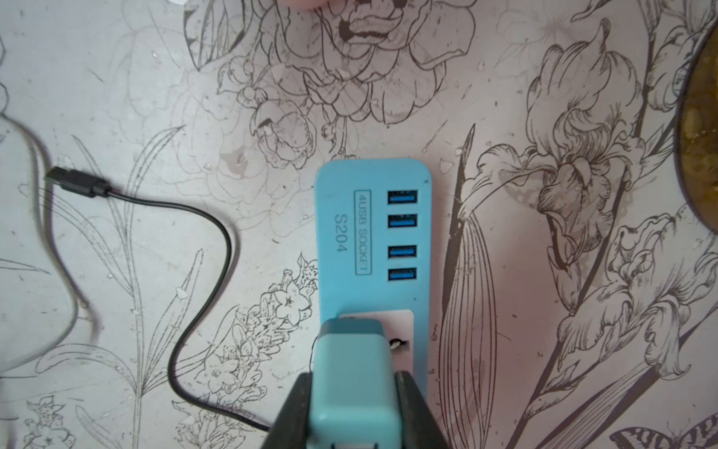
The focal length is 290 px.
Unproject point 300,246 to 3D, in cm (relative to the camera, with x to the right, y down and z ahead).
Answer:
(-3.0, 1.0, 14.8)

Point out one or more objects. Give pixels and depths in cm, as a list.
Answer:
- teal charger adapter [350, 365]: 8.7 cm
- blue power strip [371, 240]: 11.8 cm

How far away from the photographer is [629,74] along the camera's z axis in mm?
153

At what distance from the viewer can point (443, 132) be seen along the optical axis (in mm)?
147

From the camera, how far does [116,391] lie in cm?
14.9

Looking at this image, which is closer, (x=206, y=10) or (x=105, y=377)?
(x=206, y=10)

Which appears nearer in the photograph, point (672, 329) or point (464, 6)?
point (464, 6)

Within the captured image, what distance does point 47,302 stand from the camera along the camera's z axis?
138mm

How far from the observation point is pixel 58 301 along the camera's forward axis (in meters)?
0.138

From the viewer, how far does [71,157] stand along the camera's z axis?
129mm

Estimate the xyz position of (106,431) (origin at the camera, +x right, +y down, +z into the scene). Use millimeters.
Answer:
(-137, 104, 152)

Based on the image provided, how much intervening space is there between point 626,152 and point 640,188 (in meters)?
0.022

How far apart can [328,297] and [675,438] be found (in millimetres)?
261

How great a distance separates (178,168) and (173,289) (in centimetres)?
5.6

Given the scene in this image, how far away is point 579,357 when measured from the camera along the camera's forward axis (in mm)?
178

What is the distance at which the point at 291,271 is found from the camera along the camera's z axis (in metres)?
0.149

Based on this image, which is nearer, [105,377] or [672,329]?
[105,377]

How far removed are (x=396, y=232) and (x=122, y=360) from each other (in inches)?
6.09
